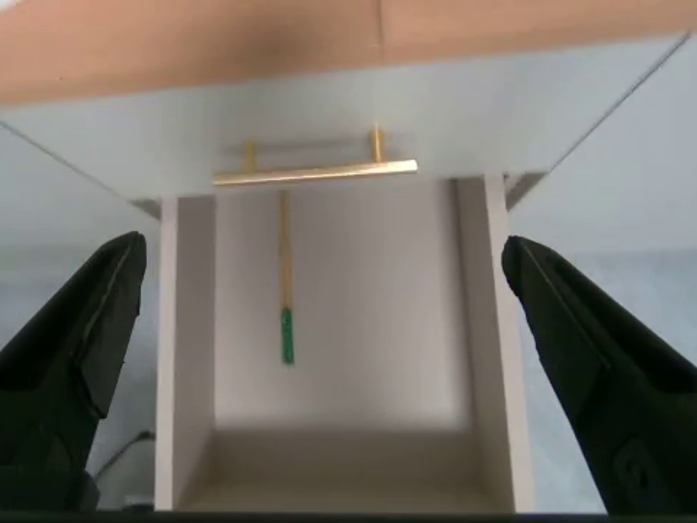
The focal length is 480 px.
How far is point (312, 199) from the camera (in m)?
0.629
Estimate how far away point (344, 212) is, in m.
0.621
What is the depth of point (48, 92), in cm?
25.3
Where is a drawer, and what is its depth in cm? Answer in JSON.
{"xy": [376, 427], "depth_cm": 57.9}
